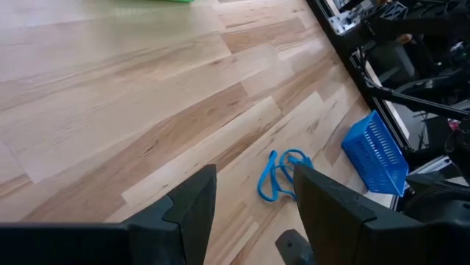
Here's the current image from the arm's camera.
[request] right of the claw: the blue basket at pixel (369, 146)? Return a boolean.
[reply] true
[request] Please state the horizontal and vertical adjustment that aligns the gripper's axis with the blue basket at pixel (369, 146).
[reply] 243 mm right, 120 mm down
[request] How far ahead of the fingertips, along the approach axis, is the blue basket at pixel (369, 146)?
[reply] 322 mm
